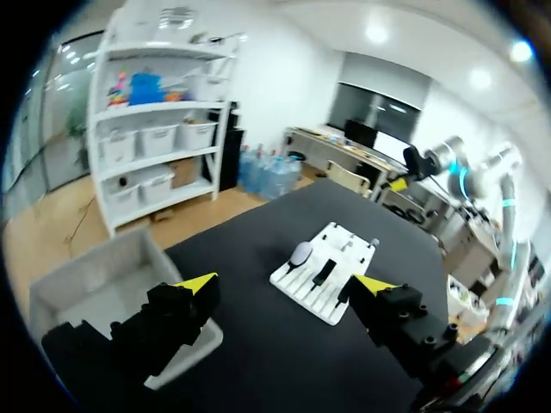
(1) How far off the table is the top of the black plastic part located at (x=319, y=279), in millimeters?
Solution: 40 millimetres
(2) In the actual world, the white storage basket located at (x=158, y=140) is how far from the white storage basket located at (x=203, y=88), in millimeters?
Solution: 537 millimetres
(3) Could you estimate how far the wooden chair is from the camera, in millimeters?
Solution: 1580 millimetres
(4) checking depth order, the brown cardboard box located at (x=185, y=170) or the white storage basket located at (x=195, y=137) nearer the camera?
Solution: the white storage basket
